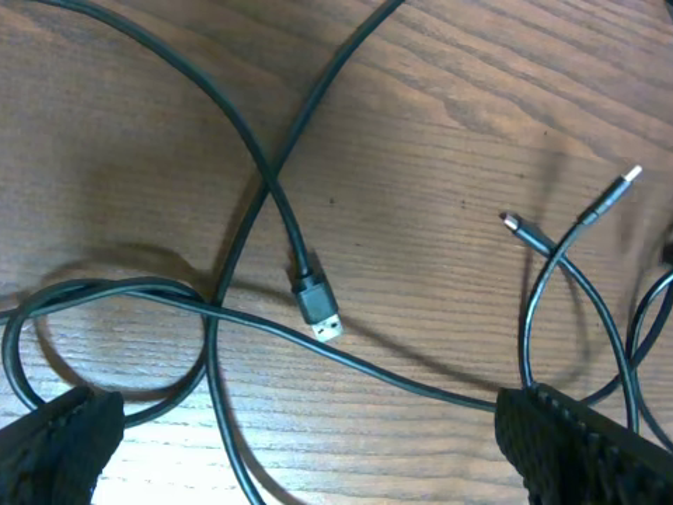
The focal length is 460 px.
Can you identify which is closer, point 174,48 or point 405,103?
point 174,48

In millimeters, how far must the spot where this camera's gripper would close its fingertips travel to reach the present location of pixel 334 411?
110

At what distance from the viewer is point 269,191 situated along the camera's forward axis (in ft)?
0.612

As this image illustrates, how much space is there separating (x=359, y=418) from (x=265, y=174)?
114mm

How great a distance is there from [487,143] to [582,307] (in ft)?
0.339

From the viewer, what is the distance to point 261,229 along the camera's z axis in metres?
0.187

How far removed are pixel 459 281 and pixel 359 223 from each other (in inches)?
2.30

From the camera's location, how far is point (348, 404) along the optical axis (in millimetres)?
201

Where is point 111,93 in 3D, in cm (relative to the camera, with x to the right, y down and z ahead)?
(-8.5, -6.0, 16.7)

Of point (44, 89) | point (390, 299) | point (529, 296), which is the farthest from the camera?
point (529, 296)

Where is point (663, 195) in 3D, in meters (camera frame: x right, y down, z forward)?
(0.190, -0.033, 0.273)

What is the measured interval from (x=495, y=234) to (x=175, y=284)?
0.153 metres

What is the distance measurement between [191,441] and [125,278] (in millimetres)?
69

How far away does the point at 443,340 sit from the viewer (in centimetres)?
21.9

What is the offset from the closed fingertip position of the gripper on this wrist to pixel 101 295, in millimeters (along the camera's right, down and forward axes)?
(-77, -19, 62)

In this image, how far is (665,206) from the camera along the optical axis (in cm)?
27.3

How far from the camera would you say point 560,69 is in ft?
0.807

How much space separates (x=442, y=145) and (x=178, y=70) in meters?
0.122

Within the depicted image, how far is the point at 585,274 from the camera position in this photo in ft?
0.824

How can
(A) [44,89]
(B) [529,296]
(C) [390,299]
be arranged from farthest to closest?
(B) [529,296] → (C) [390,299] → (A) [44,89]

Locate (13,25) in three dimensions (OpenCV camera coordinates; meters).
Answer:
(-0.116, -0.081, 0.155)

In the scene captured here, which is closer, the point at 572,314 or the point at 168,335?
the point at 168,335

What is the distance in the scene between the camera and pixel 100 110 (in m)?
0.165

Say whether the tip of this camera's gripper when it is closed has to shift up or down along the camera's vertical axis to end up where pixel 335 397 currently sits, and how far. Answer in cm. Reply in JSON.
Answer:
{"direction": "down", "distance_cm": 2.9}

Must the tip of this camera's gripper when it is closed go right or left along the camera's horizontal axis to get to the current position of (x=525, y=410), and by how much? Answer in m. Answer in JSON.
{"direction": "right", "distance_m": 0.043}

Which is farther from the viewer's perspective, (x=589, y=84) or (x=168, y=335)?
(x=589, y=84)

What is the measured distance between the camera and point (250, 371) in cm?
18.5
